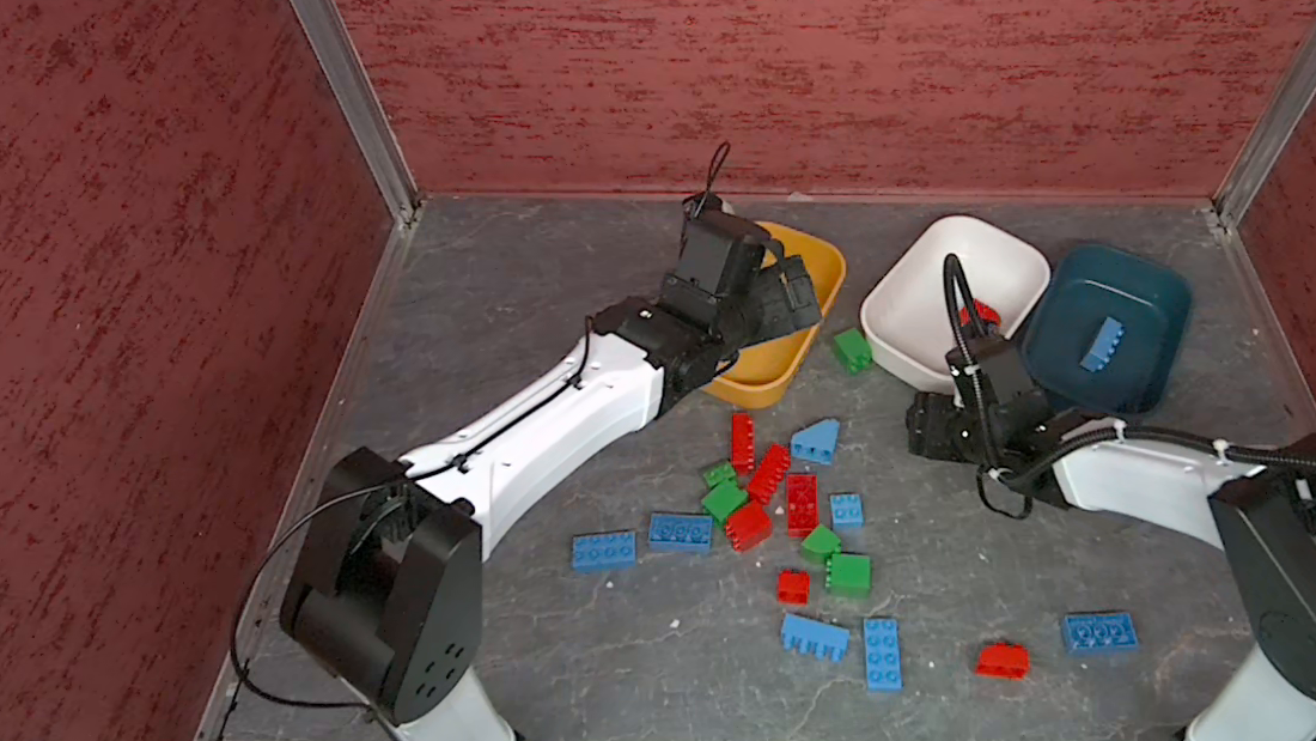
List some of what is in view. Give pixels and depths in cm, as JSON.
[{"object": "blue lego under pile", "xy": [671, 532], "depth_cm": 91.2}, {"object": "blue lego", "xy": [1085, 633], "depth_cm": 84.4}, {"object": "green lego near yellow bin", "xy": [852, 348], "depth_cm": 105.1}, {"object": "blue lego", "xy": [591, 551], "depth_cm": 90.1}, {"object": "blue sloped lego", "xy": [818, 443], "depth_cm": 97.0}, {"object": "red sloped lego", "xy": [1010, 661], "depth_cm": 83.7}]
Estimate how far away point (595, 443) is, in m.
0.577
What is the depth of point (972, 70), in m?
1.092
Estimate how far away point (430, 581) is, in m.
0.445
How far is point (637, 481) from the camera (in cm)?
96.9
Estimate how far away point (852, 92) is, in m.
1.116
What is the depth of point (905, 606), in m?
0.879
